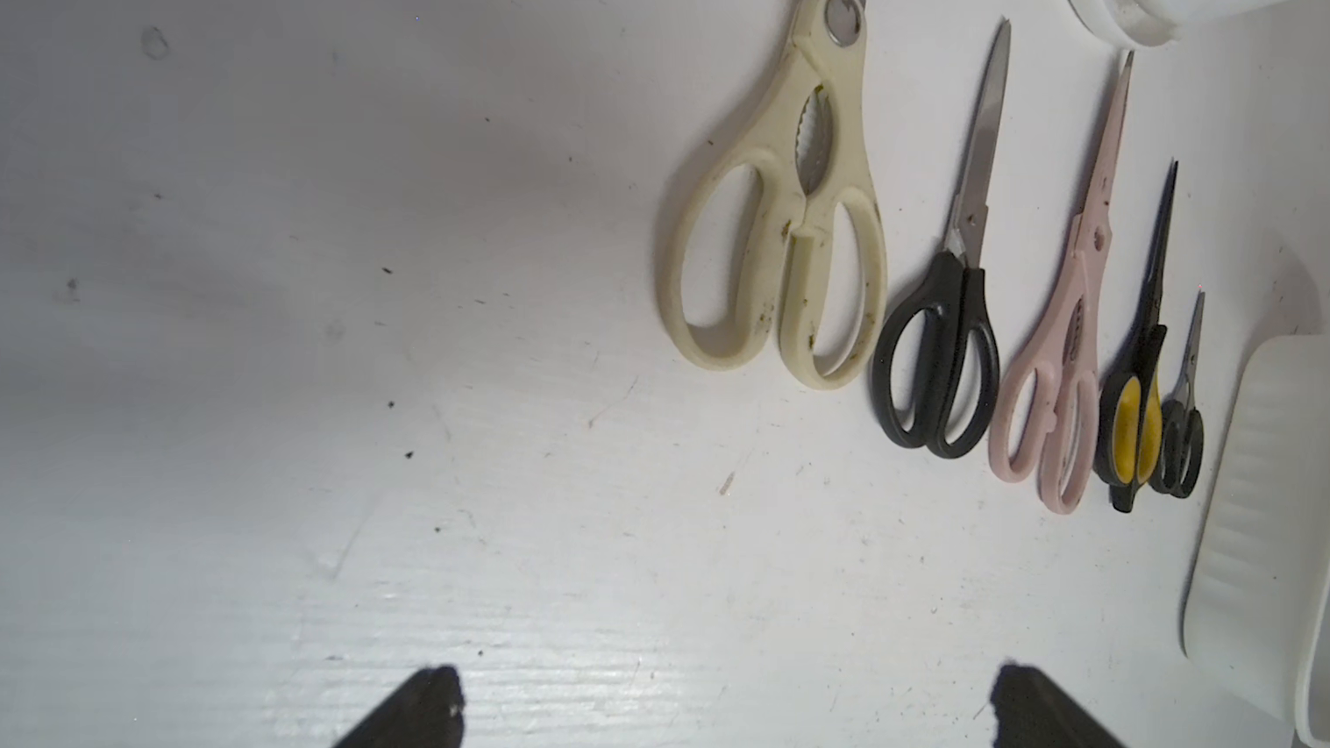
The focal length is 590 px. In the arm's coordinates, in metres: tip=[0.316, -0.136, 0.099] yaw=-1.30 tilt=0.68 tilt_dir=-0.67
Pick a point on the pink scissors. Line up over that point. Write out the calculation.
Pink scissors: pixel (1063, 417)
Where the gripper would land: (565, 523)
Gap right in the picture ≈ 0.235 m
Gap up in the picture ≈ 0.005 m
Picture right, in the arm's axes = (cos(yaw), sin(yaw)) = (cos(-1.30), sin(-1.30)) = (0.267, -0.964)
Picture up, in the arm's axes = (-sin(yaw), cos(yaw)) = (0.964, 0.267)
Move = gap right * picture right + gap up * picture up = 0.235 * (0.267, -0.964) + 0.005 * (0.964, 0.267) = (0.068, -0.225) m
Target = tip + move = (0.316, -0.136) + (0.068, -0.225) = (0.384, -0.361) m
Distance to move = sqrt(0.068^2 + (-0.225)^2) = 0.235 m
Lined up before moving (within 0.02 m)? 0.235 >= 0.02, so no
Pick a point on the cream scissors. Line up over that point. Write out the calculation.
Cream scissors: pixel (788, 245)
Where the gripper would land: (565, 523)
Gap right in the picture ≈ 0.076 m
Gap up in the picture ≈ 0.075 m
Picture right, in the arm's axes = (cos(yaw), sin(yaw)) = (cos(-1.30), sin(-1.30)) = (0.267, -0.964)
Picture up, in the arm's axes = (-sin(yaw), cos(yaw)) = (0.964, 0.267)
Move = gap right * picture right + gap up * picture up = 0.076 * (0.267, -0.964) + 0.075 * (0.964, 0.267) = (0.093, -0.053) m
Target = tip + move = (0.316, -0.136) + (0.093, -0.053) = (0.409, -0.189) m
Distance to move = sqrt(0.093^2 + (-0.053)^2) = 0.107 m
Lined up before moving (within 0.02 m)? 0.107 >= 0.02, so no
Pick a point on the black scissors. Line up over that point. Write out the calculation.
Black scissors: pixel (1127, 439)
Where the gripper would land: (565, 523)
Gap right in the picture ≈ 0.291 m
Gap up in the picture ≈ -0.010 m, ignoring height (the point only appears above the landing spot because of the viewpoint)
Picture right, in the arm's axes = (cos(yaw), sin(yaw)) = (cos(-1.30), sin(-1.30)) = (0.267, -0.964)
Picture up, in the arm's axes = (-sin(yaw), cos(yaw)) = (0.964, 0.267)
Move = gap right * picture right + gap up * picture up = 0.291 * (0.267, -0.964) + (-0.010) * (0.964, 0.267) = (0.068, -0.283) m
Target = tip + move = (0.316, -0.136) + (0.068, -0.283) = (0.384, -0.419) m
Distance to move = sqrt(0.068^2 + (-0.283)^2) = 0.291 m
Lined up before moving (within 0.02 m)? 0.291 >= 0.02, so no
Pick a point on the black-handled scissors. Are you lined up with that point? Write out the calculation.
Black-handled scissors: pixel (1180, 417)
Where the gripper would land: (565, 523)
Gap right in the picture ≈ 0.365 m
Gap up in the picture ≈ -0.008 m, ignoring height (the point only appears above the landing spot because of the viewpoint)
Picture right, in the arm's axes = (cos(yaw), sin(yaw)) = (cos(-1.30), sin(-1.30)) = (0.267, -0.964)
Picture up, in the arm's axes = (-sin(yaw), cos(yaw)) = (0.964, 0.267)
Move = gap right * picture right + gap up * picture up = 0.365 * (0.267, -0.964) + (-0.008) * (0.964, 0.267) = (0.090, -0.354) m
Target = tip + move = (0.316, -0.136) + (0.090, -0.354) = (0.406, -0.490) m
Distance to move = sqrt(0.090^2 + (-0.354)^2) = 0.365 m
Lined up (within 0.02 m)? 0.365 >= 0.02, so no
